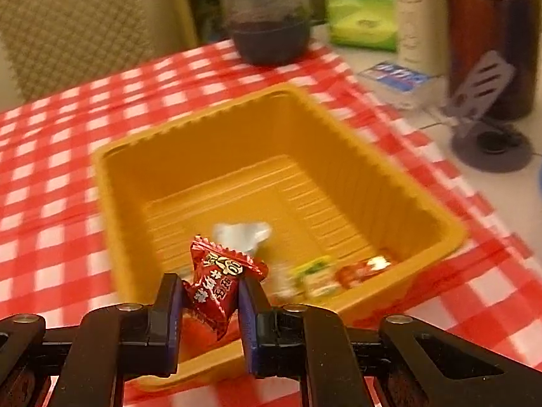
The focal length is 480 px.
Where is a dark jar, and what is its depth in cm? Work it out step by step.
Pixel: (265, 7)
Edge pixels: (222, 11), (308, 1)
Size in pixels = √((308 - 222)² + (11 - 1)²) = 87 px
Actual size ≈ 12.2 cm
Distance from the camera = focal length × actual size / size in pixels = 480 × 12.2 / 87 = 67.3 cm
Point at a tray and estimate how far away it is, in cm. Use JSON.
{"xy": [275, 109], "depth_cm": 46.5}
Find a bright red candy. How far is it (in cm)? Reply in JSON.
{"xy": [218, 290], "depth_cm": 13.5}
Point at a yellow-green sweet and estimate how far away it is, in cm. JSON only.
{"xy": [316, 274], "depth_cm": 32.9}
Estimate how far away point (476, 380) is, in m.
0.062
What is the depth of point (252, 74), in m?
0.655
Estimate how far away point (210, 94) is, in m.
0.631
